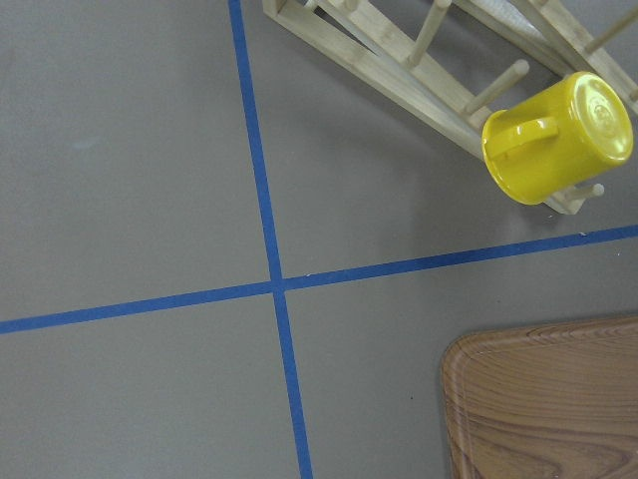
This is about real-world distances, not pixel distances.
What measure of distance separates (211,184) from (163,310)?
0.370ft

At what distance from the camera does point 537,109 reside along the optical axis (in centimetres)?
30.2

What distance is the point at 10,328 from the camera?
38.2 centimetres

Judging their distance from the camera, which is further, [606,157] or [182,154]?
[182,154]

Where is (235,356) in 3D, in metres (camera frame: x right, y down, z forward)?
(-0.069, 0.096, 0.386)

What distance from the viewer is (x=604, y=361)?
37.9 centimetres

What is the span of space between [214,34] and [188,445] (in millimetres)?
345

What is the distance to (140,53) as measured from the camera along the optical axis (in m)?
0.39

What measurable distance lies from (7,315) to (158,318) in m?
0.12

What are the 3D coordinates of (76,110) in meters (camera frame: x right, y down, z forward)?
(-0.204, -0.110, 0.387)

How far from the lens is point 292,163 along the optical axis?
0.39m

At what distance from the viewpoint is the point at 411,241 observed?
1.285 ft

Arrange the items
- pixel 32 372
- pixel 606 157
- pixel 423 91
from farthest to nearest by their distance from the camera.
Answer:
pixel 32 372
pixel 423 91
pixel 606 157

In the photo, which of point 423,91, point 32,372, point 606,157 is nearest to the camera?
point 606,157

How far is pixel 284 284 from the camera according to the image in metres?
0.39

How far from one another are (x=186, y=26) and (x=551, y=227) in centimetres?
35.4

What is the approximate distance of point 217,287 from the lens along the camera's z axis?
1.268ft

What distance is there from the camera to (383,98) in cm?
39.4

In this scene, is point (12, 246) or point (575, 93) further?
point (12, 246)

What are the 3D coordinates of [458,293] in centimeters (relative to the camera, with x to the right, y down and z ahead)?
(11.8, 4.4, 39.1)

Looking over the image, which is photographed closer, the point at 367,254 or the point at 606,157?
the point at 606,157

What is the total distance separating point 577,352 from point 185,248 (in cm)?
33.4

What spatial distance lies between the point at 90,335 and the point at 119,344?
2.5 cm
